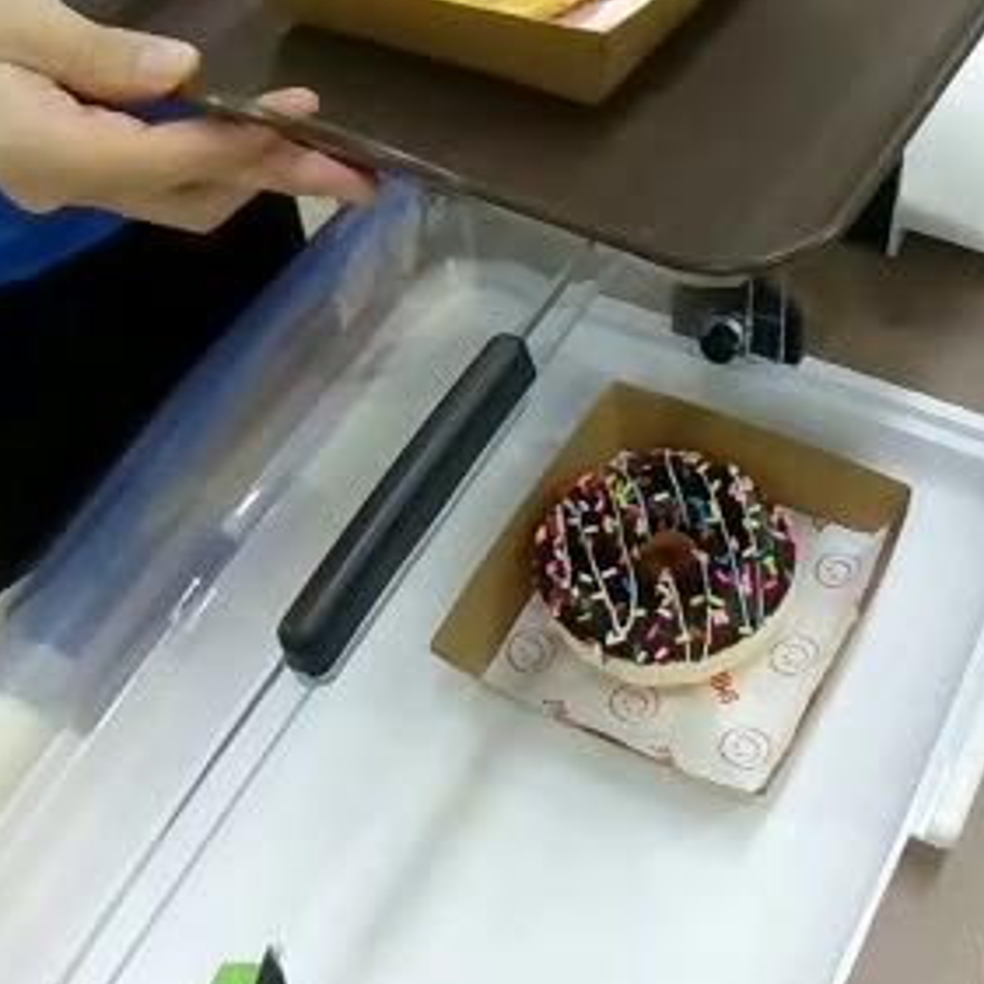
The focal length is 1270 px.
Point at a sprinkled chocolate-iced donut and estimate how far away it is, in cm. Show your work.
Location: (663, 558)
Edge pixels: (568, 633), (760, 499)
Size in pixels = √((760 − 568)² + (633 − 499)²) = 234 px
Actual size ≈ 8.6 cm
Depth = focal length × actual size ÷ size in pixels = 1270 × 8.6 ÷ 234 = 46.7 cm
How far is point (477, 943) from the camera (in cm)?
41.1
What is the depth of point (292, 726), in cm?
45.9
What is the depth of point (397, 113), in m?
0.352
